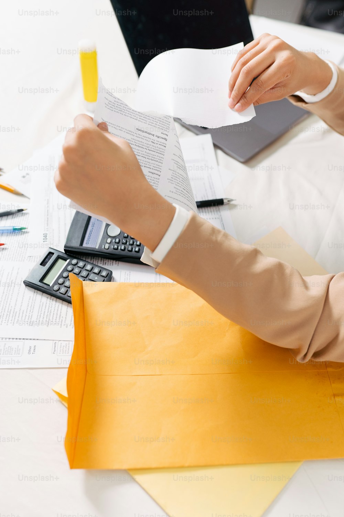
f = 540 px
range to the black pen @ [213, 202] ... 86.8 centimetres
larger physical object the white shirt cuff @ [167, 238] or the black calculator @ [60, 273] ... the black calculator
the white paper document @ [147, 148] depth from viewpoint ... 70.7 centimetres
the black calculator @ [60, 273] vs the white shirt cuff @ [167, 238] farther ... the black calculator
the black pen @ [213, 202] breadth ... 1.1 centimetres
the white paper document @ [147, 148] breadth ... 20.6 centimetres
